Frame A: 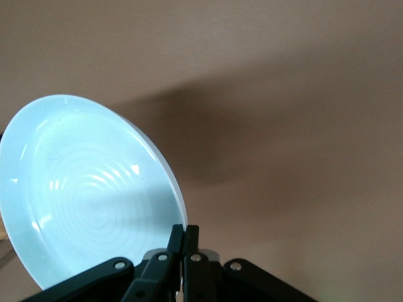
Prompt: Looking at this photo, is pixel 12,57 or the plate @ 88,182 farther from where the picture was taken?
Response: pixel 12,57

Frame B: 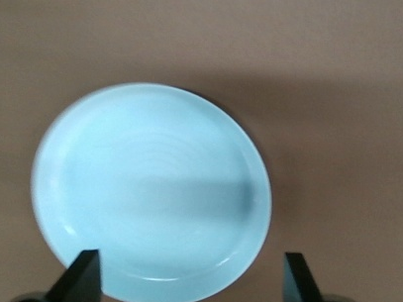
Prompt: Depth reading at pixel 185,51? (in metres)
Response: 0.284m

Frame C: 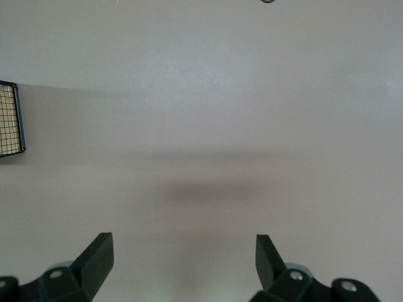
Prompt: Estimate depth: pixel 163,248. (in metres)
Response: 0.621m

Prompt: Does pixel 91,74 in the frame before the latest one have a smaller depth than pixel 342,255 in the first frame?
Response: yes

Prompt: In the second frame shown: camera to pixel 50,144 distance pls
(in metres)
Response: 0.310m

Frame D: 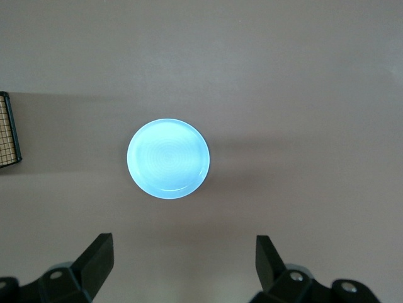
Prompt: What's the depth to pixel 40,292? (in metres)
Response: 0.097m

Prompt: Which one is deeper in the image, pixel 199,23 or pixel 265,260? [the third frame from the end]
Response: pixel 265,260

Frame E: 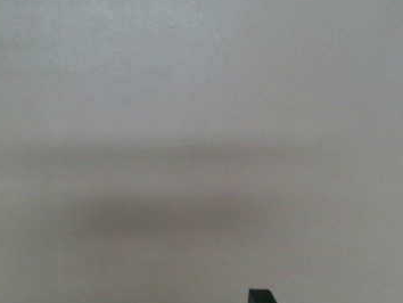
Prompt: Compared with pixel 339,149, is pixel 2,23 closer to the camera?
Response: yes

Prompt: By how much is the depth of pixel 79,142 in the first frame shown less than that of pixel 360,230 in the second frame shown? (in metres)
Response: 0.109m

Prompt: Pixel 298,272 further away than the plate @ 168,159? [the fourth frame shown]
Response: no

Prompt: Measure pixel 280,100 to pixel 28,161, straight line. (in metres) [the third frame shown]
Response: 0.614m

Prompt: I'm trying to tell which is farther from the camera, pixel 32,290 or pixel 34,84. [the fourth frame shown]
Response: pixel 34,84

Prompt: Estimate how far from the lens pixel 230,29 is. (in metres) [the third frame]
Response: 0.538m

